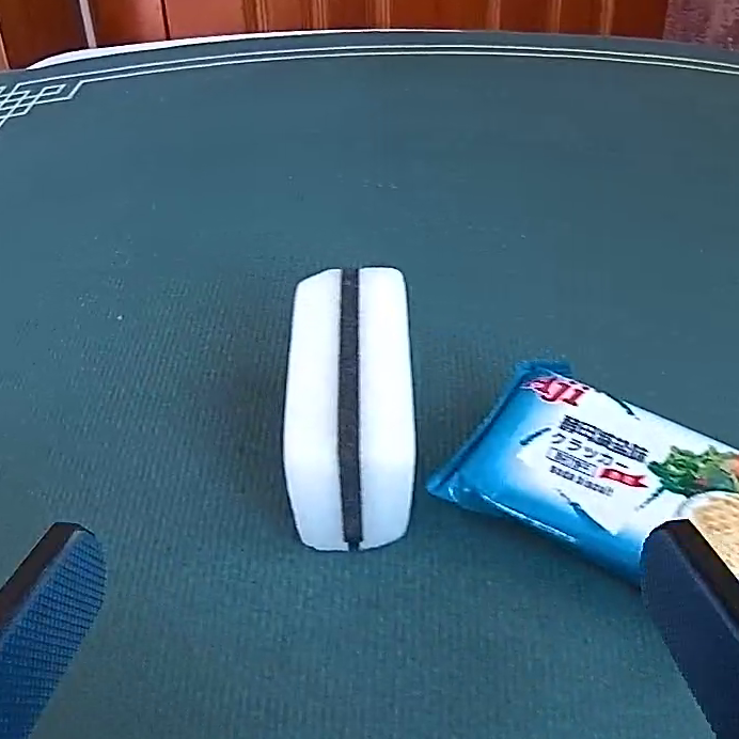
Input: If the white sponge at 350,368 were mistakenly moved to exactly where the blue cracker packet at 570,460 is, would it shift to the left or right?
Output: right
Input: From the camera's view, which side of the blue cracker packet at 570,460 should I push, right or left, to slide it away from the white sponge at 350,368?
Output: left
